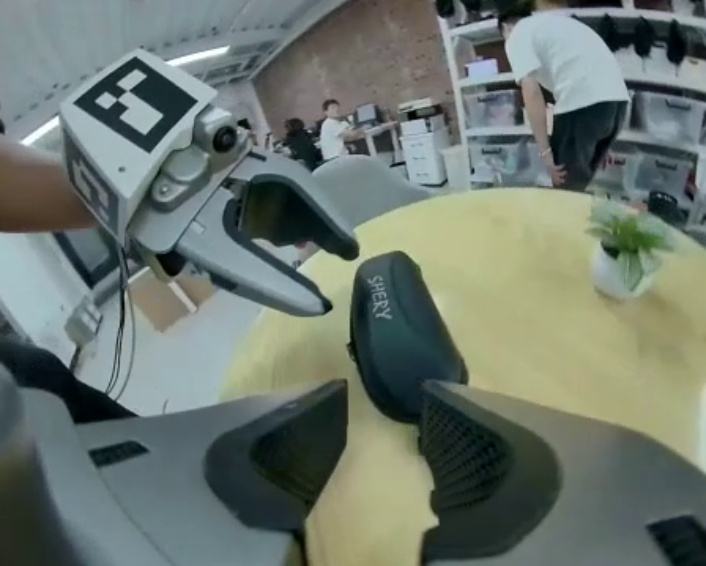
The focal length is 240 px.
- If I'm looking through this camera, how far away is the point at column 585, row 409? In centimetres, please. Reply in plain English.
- The camera sees the point at column 585, row 409 at a depth of 10.5 centimetres.
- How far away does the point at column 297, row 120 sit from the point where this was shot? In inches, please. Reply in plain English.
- The distance from the camera to the point at column 297, row 120 is 93.7 inches.
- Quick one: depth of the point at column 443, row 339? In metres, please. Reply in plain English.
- The point at column 443, row 339 lies at roughly 0.142 metres from the camera.
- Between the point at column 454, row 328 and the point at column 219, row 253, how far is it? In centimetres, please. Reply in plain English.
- The point at column 219, row 253 and the point at column 454, row 328 are 19.0 centimetres apart.
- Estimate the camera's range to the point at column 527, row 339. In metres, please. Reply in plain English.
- The z-distance from the camera to the point at column 527, row 339 is 0.162 metres.
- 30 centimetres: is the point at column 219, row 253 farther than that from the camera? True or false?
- False.
